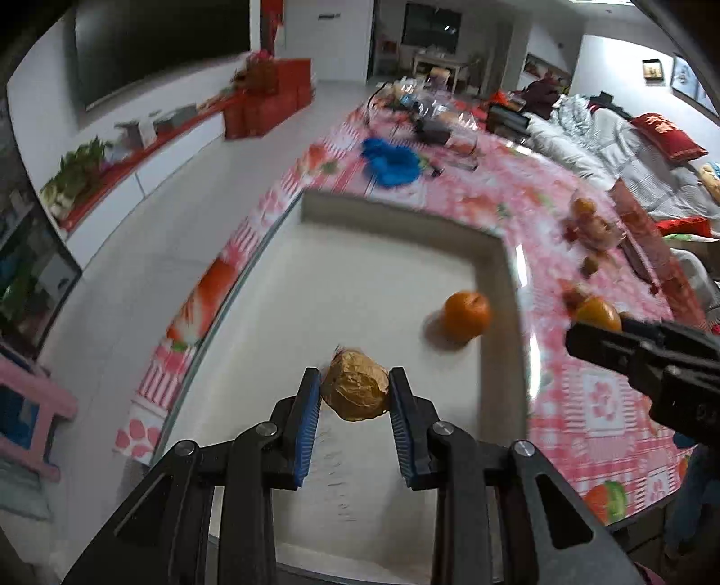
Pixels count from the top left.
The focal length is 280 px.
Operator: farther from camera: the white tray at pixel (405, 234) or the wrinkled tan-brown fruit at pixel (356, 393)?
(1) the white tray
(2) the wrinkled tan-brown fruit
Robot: 1
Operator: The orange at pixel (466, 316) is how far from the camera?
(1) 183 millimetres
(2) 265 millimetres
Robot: 1
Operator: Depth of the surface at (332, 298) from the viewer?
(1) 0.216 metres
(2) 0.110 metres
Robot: 1
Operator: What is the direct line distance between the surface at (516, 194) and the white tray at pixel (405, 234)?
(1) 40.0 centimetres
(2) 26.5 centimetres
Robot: 2
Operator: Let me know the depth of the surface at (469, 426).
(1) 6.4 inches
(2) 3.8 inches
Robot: 1
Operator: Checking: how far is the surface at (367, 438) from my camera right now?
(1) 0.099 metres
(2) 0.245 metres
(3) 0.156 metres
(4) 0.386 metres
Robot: 3
